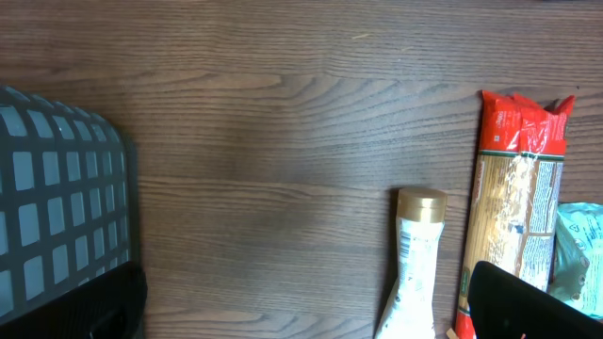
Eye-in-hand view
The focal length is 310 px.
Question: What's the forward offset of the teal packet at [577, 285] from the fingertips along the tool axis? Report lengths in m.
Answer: 0.165

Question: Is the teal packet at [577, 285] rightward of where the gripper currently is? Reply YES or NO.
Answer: YES

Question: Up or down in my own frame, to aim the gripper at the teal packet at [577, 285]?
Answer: down

